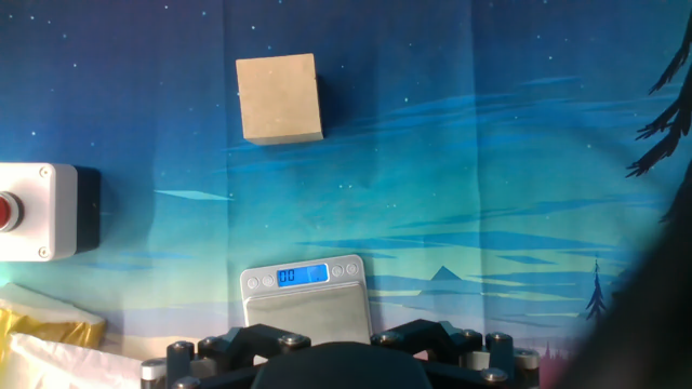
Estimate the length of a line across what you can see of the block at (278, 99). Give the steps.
Real span ~ 5.9 cm
Endpoints: (240, 104), (317, 96)
Apparent span = sqrt((317 - 240)**2 + (104 - 96)**2) = 77 px
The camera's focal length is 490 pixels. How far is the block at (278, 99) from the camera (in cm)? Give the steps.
Distance from the camera = focal length * real span / apparent span = 490 * 5.9 / 77 = 37.5 cm
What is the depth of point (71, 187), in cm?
37.9
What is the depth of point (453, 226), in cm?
42.9
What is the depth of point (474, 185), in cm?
43.0
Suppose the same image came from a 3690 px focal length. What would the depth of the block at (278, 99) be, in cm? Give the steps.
Distance from the camera = focal length * real span / apparent span = 3690 * 5.9 / 77 = 282.7 cm
